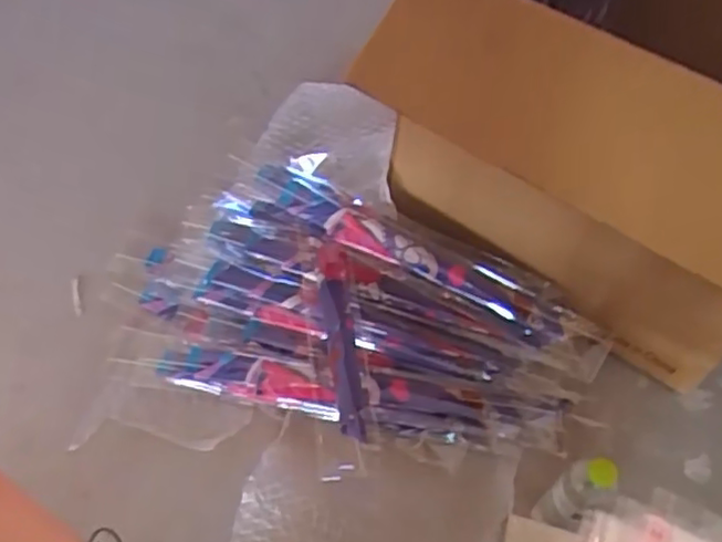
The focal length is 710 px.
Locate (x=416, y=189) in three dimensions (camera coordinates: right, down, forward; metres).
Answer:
(0.088, -0.131, 1.148)

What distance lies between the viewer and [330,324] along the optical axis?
1119 mm

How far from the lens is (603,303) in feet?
3.620

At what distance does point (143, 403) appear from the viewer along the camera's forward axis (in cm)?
106.4

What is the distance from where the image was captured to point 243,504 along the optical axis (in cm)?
98.7

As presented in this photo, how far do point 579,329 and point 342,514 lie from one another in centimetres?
45.5

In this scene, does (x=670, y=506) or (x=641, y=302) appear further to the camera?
(x=641, y=302)

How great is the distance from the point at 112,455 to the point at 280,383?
26.9 centimetres

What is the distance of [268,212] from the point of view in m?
1.245

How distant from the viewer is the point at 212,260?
118.9cm

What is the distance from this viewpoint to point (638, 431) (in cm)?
110.1

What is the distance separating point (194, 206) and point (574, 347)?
2.276 ft

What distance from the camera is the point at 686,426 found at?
1.120m

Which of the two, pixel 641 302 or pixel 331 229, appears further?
pixel 331 229

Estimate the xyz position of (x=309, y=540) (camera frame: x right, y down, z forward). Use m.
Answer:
(-0.071, 0.367, 0.964)

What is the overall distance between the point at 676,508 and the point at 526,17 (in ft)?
2.013

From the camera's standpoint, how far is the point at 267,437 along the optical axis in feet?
3.467

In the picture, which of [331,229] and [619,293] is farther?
[331,229]

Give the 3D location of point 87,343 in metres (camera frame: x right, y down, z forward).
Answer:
(-0.448, 0.119, 1.144)

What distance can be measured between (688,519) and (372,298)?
63.2 centimetres

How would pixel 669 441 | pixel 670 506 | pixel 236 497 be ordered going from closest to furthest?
1. pixel 670 506
2. pixel 236 497
3. pixel 669 441

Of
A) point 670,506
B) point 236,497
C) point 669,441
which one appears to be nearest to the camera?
point 670,506

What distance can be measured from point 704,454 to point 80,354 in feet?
3.221
